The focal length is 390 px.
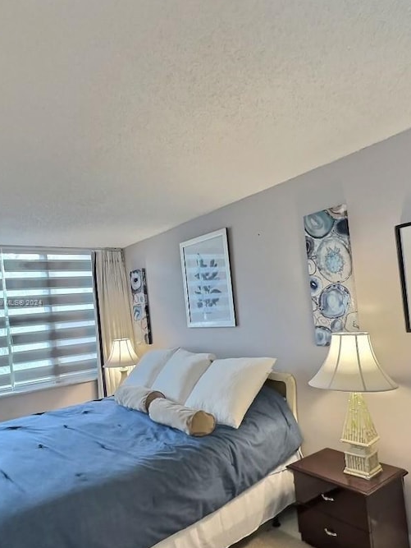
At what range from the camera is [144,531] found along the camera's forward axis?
174 centimetres

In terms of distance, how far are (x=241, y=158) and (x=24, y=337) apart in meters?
3.08

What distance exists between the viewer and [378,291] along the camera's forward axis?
2.28 metres

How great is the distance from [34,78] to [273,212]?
6.13 feet

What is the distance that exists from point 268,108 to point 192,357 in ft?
6.74

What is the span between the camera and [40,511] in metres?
1.58

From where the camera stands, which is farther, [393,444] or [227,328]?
[227,328]

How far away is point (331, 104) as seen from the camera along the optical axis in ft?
5.99

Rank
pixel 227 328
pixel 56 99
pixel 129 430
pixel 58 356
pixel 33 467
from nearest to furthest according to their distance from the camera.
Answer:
pixel 56 99 < pixel 33 467 < pixel 129 430 < pixel 227 328 < pixel 58 356

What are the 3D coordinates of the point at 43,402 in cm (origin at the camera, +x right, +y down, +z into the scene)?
(-174, 138, 410)

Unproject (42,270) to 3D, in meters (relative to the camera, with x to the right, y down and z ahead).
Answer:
(-1.80, -0.03, 4.32)

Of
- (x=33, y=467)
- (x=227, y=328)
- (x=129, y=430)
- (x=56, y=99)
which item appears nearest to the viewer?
(x=56, y=99)

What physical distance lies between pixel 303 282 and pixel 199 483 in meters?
1.44

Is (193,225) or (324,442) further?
(193,225)

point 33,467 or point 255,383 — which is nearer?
point 33,467

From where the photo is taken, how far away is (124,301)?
15.5ft

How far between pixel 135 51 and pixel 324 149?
136cm

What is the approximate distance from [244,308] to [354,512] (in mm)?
1607

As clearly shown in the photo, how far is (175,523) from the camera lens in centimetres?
185

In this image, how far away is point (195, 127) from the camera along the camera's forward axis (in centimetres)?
191

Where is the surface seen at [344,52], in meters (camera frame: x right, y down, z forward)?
(0.49, -0.78, 1.46)

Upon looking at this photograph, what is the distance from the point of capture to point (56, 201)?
2.80m

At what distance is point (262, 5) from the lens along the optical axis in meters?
1.21
